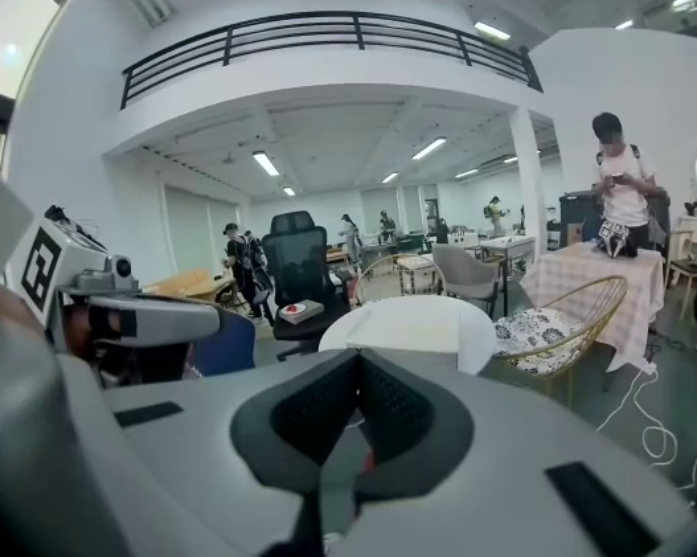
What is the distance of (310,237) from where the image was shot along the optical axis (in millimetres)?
1592

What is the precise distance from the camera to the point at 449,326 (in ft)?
1.287

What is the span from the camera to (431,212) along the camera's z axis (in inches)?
210.26

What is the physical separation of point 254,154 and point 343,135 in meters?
1.584

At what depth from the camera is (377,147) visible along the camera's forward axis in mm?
3543

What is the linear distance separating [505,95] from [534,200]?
1.488m

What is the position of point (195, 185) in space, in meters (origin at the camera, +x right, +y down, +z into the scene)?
(-3.339, -1.879, 3.457)

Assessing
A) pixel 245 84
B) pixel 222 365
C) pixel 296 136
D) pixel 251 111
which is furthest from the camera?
pixel 296 136

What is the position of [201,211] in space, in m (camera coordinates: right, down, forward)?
(-3.525, -1.507, 4.036)

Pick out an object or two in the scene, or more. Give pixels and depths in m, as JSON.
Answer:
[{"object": "table", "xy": [478, 335], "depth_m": 0.438}]

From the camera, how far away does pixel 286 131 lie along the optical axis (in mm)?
2603

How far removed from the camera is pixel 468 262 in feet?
3.495

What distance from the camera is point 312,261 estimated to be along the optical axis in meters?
1.600

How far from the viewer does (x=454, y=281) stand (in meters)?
1.213

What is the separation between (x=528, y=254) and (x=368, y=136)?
340.9cm

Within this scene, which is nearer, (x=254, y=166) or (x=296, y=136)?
(x=296, y=136)

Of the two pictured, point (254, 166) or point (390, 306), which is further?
point (254, 166)

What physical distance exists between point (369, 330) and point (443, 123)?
4007 mm
